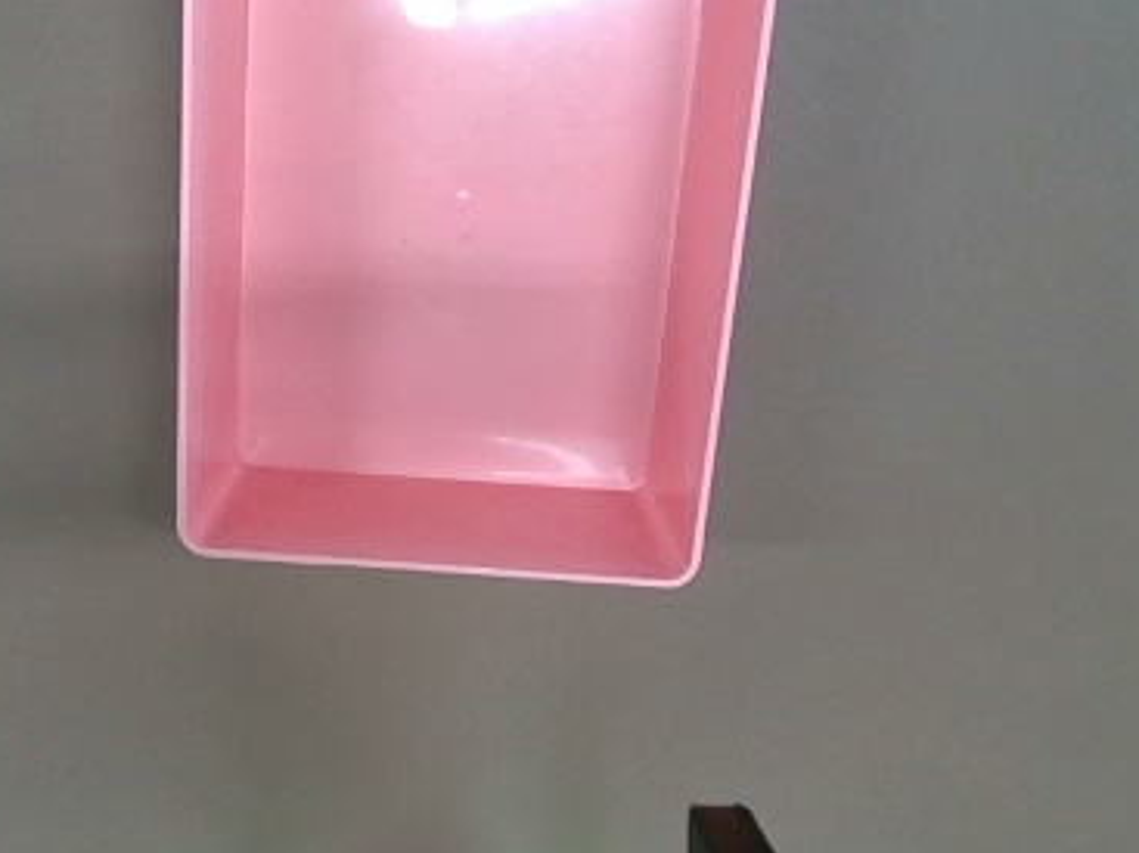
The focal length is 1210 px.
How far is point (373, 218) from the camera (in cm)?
61.1
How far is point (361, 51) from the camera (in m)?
0.589
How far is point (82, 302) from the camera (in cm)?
62.7
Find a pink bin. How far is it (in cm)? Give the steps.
Location: (479, 38)
Edge pixels: (184, 179), (742, 214)
Span in pixels = √((742 − 184)² + (214 − 179)²) = 559 px
Real span ≈ 24.3 cm
Depth = focal length × real span ÷ span in pixels = 1210 × 24.3 ÷ 559 = 52.6 cm
